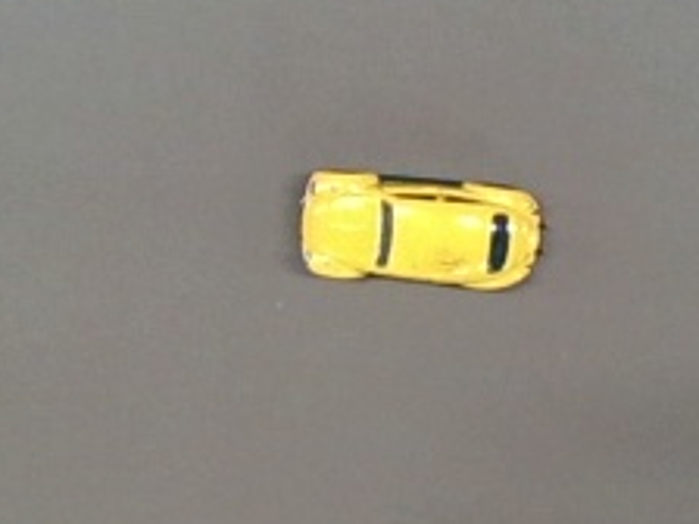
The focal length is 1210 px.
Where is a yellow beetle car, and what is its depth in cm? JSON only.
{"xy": [444, 232], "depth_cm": 51.9}
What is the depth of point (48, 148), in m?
0.56
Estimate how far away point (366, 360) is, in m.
0.57
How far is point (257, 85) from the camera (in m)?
0.55
